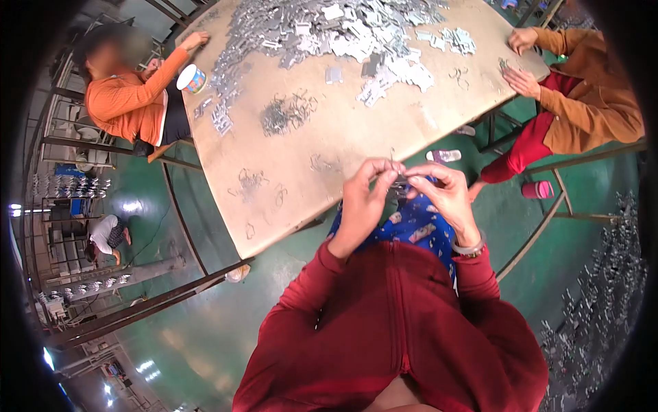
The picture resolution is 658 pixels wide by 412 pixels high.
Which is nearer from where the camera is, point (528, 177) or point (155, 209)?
point (528, 177)

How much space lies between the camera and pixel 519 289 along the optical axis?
1.079 metres

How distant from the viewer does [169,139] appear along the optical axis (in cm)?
69.5

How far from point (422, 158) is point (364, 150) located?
0.856m

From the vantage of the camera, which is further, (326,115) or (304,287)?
(326,115)

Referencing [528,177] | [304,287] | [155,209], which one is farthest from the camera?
[155,209]

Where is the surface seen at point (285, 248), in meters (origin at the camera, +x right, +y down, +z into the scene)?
(-0.305, 0.242, 1.287)

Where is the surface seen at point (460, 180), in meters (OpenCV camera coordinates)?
(0.175, -0.041, 0.250)

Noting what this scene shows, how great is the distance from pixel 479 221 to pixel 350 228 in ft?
3.918

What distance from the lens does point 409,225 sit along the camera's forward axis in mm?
514

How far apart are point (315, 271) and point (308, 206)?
17.3 centimetres

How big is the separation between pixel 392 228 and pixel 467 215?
286 mm

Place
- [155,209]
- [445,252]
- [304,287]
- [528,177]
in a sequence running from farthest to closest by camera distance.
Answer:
[155,209]
[528,177]
[445,252]
[304,287]

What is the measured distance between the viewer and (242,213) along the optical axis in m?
0.493

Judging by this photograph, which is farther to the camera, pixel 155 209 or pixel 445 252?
pixel 155 209

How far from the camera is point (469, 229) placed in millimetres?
264

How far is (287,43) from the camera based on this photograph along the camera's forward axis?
17.95 inches

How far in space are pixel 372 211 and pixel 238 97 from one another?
0.508m

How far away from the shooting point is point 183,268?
1464mm

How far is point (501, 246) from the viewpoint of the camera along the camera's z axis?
1.071m

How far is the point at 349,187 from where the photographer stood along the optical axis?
0.272 meters

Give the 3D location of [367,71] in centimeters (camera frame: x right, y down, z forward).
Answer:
(8.3, -33.4, 42.6)

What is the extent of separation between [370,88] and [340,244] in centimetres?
36.3
